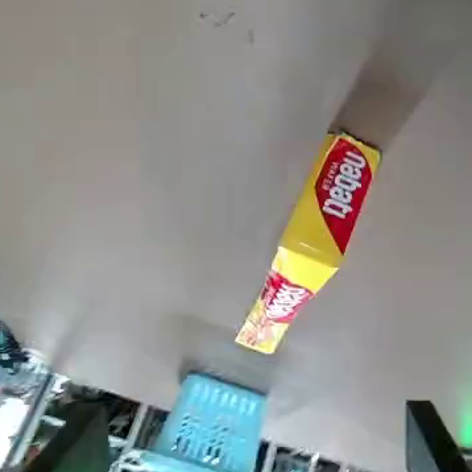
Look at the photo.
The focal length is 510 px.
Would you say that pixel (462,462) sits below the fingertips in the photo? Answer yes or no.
yes

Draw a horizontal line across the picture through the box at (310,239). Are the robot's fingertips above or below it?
below

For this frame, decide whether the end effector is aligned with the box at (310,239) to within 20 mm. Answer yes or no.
no

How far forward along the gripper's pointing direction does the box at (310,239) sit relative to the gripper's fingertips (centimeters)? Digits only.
13.3

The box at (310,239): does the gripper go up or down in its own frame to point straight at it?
up

